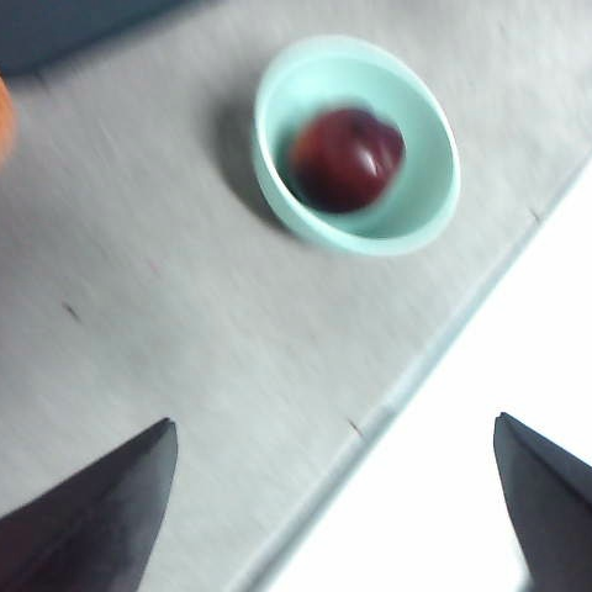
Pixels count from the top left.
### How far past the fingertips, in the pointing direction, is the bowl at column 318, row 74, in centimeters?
~23.7 centimeters

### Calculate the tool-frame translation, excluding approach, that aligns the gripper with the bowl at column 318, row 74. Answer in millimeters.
left by 12 millimeters, up by 78 millimeters

